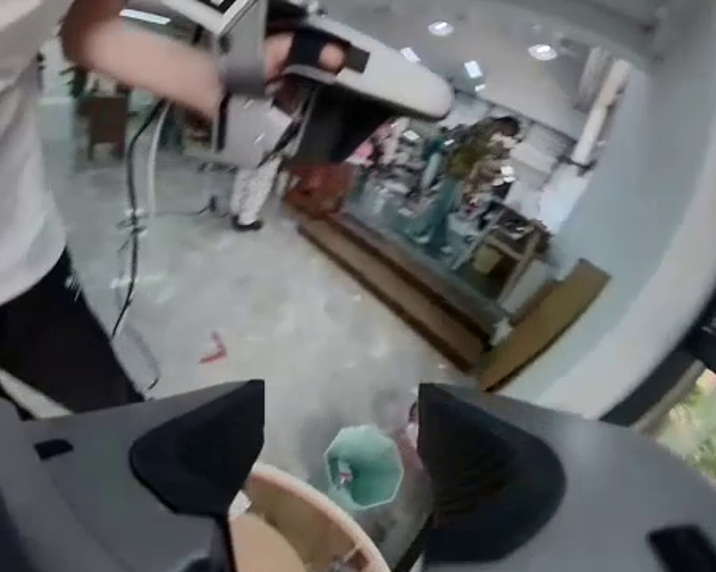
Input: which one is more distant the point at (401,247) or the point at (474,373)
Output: the point at (401,247)
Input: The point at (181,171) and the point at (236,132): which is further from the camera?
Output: the point at (181,171)
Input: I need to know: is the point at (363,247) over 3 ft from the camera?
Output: yes
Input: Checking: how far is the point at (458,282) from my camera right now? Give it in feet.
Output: about 6.6 ft
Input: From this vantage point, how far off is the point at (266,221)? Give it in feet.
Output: about 6.5 ft
